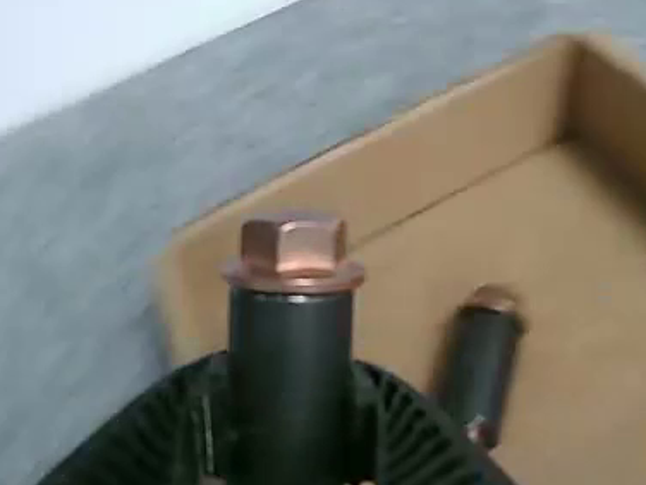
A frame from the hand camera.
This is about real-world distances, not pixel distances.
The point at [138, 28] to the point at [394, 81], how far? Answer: 0.141 metres
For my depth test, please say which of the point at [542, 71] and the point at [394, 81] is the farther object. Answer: the point at [394, 81]
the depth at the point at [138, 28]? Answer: 0.389 metres
